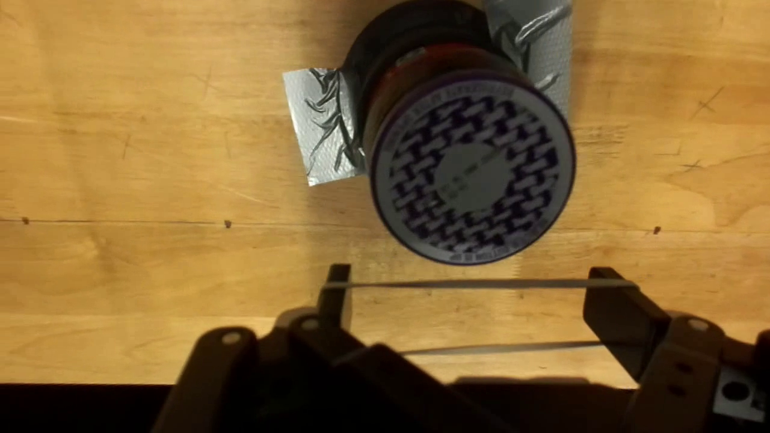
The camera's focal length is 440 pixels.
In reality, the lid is six centimetres wide.
